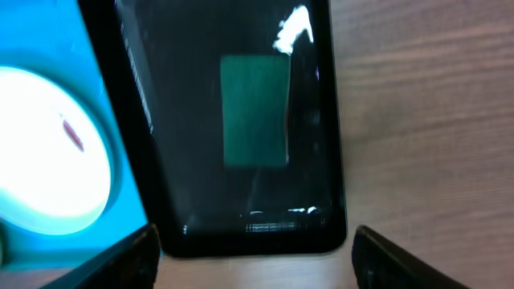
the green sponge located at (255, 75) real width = 2 in
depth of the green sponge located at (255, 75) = 8 in
